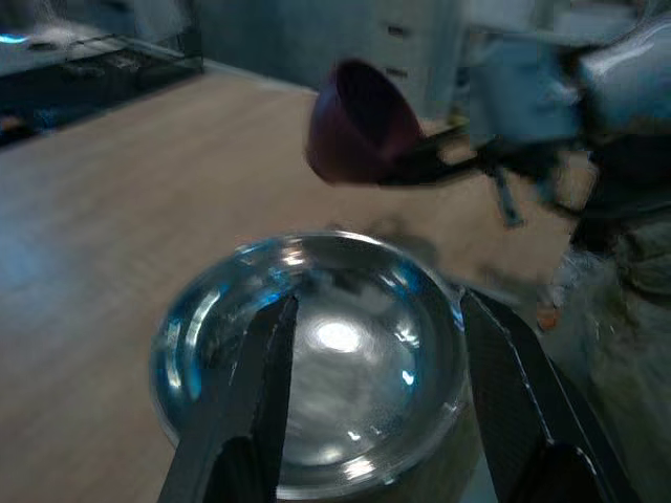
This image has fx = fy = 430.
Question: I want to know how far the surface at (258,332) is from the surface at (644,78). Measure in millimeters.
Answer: Roughly 261 millimeters

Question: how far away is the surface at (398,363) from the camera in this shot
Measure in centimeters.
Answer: Roughly 26.9 centimeters

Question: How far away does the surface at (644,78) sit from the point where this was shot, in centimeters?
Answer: Roughly 23.5 centimeters

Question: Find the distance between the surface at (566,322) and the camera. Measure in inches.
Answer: Roughly 33.8 inches

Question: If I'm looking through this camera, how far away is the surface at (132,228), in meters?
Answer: Roughly 0.425 meters

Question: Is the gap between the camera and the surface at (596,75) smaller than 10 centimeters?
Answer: No

